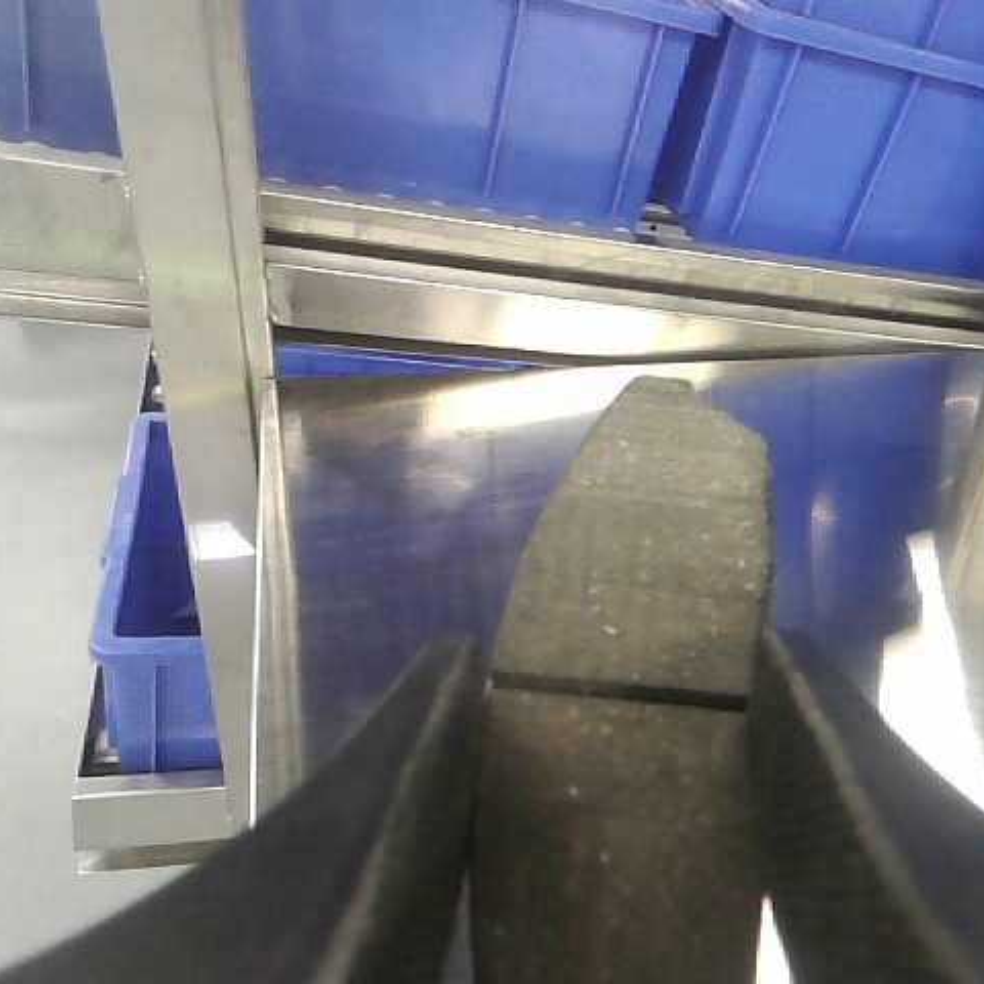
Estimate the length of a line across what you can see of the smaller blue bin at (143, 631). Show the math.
Real size ≈ 27.2 cm
Endpoints: (119, 482), (167, 770)
Apparent size = sqrt((167 - 119)^2 + (770 - 482)^2) = 292 px
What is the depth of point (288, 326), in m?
0.625
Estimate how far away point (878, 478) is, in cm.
60.7
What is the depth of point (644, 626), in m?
0.122
